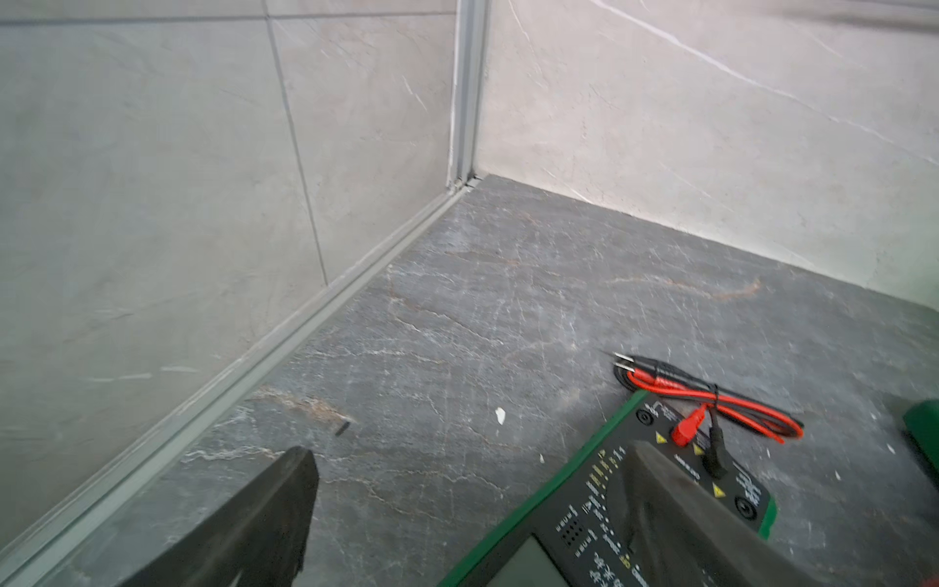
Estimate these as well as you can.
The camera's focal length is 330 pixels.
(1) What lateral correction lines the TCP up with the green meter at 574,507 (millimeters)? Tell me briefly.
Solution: 51 mm to the right, approximately.
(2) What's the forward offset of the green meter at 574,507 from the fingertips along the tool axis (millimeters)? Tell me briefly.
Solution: About 32 mm along the axis.
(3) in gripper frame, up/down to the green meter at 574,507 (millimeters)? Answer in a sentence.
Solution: The green meter at 574,507 is 75 mm down.
